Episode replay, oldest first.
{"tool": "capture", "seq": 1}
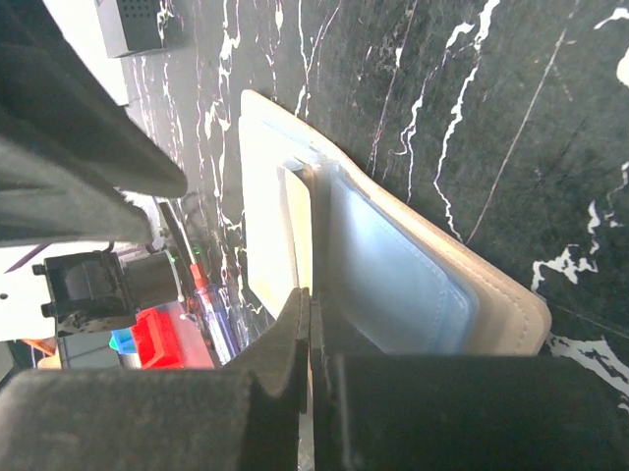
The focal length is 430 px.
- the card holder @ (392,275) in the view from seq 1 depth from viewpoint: 123 mm
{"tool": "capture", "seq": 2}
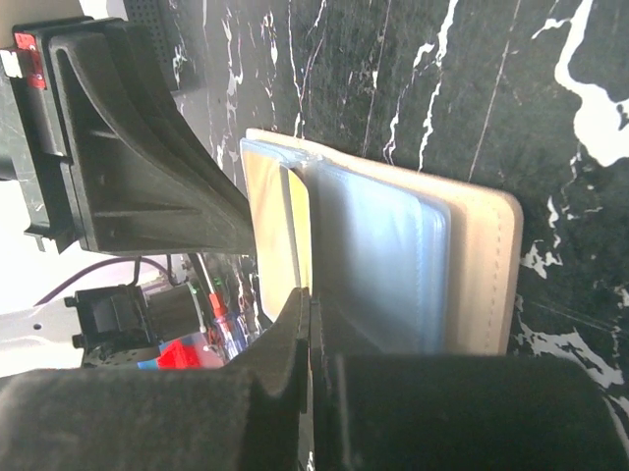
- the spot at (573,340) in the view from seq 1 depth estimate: 85 mm
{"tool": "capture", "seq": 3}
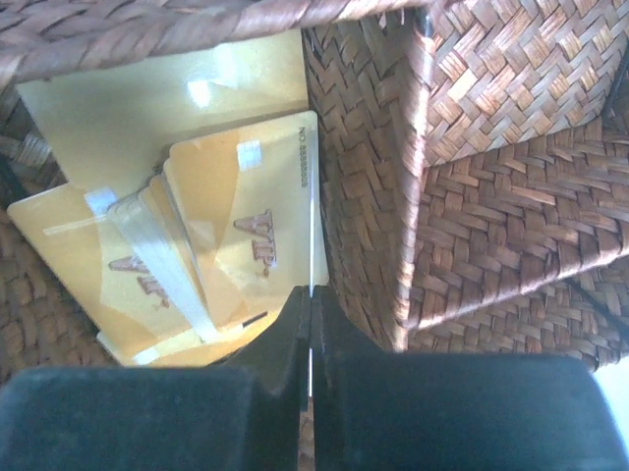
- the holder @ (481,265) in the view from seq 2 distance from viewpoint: 98 mm
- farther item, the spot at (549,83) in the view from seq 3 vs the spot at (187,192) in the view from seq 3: The spot at (549,83) in the view from seq 3
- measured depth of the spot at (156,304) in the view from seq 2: 484 mm
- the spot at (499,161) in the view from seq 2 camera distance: 87 mm
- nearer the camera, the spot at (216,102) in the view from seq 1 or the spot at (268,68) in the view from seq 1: The spot at (268,68) in the view from seq 1
